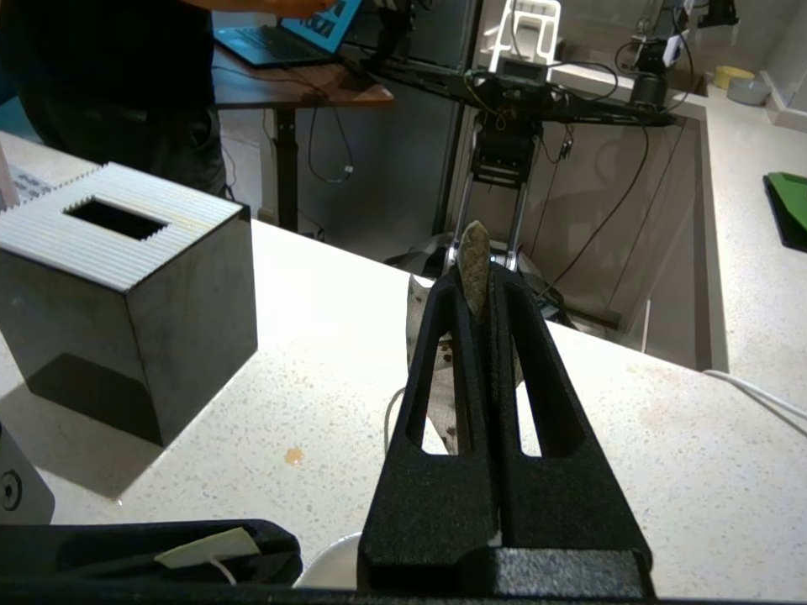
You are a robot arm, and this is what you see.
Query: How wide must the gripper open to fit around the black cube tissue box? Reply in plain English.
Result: I'd put it at 0.199 m.
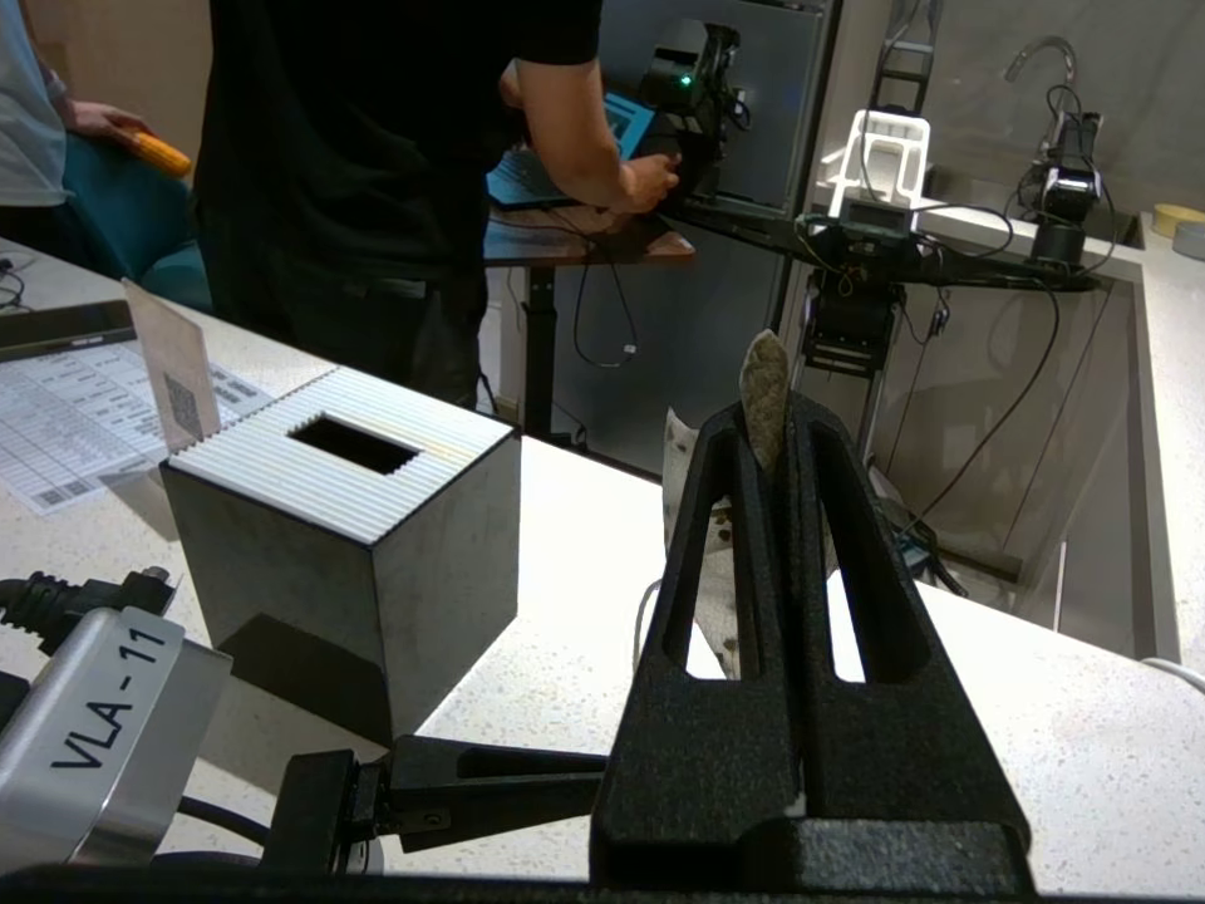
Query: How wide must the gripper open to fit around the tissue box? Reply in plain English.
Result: I'd put it at 0.218 m.
